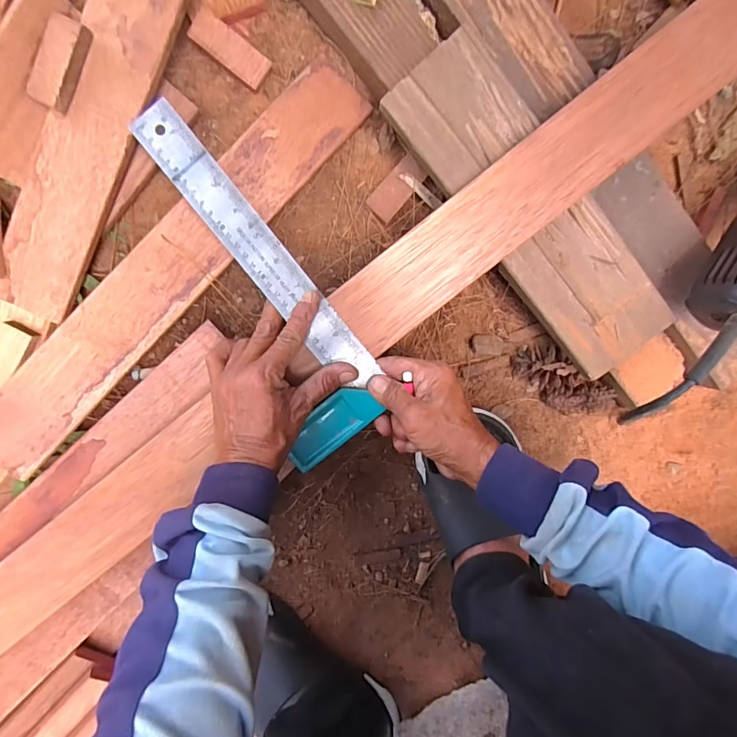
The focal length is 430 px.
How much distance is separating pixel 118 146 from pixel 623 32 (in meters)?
0.473

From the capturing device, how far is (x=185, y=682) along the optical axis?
0.222 m

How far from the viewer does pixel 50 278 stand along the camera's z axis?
1.235 feet

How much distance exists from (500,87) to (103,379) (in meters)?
0.416

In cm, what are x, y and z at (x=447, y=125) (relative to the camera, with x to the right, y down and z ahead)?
(6.4, -19.9, 35.5)

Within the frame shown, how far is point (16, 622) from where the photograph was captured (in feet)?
1.284

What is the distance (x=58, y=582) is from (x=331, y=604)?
26.1 cm

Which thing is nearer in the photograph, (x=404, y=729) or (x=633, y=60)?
(x=633, y=60)

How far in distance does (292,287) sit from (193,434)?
154 millimetres

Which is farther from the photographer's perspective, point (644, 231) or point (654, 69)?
point (644, 231)

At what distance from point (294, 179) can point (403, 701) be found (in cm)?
56.3

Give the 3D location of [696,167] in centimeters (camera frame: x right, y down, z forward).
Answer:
(32.6, -20.0, 43.1)

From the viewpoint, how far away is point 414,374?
0.358 m

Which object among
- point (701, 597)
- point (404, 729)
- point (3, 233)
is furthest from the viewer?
point (404, 729)

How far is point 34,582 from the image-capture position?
386 millimetres

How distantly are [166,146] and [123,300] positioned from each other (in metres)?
0.132

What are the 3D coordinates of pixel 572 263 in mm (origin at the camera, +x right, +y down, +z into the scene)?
(178, -92, 376)

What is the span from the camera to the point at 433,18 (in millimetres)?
362

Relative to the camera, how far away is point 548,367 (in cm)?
41.9

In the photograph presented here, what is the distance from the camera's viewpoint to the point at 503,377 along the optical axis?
448mm

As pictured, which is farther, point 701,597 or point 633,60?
point 633,60

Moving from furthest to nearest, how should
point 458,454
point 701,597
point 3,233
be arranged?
point 3,233 > point 458,454 > point 701,597

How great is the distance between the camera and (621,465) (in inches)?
18.50
